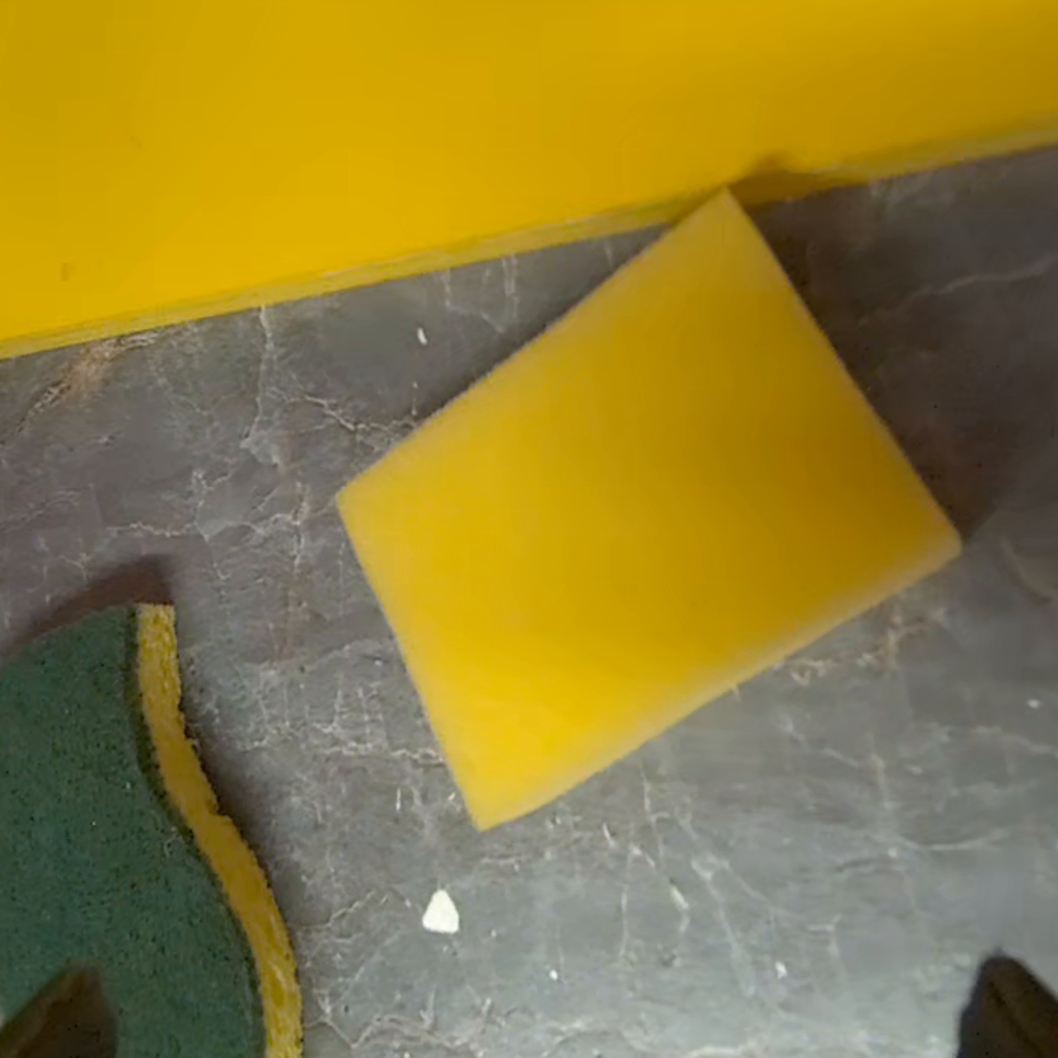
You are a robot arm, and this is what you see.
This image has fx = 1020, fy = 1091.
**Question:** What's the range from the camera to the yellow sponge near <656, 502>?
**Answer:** Maybe 18.1cm.

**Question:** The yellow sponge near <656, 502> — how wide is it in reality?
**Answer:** Around 9.4cm, I'd say.

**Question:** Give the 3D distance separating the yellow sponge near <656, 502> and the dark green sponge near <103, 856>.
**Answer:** They're about 15.0cm apart.

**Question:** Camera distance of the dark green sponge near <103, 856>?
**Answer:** Maybe 23.1cm.

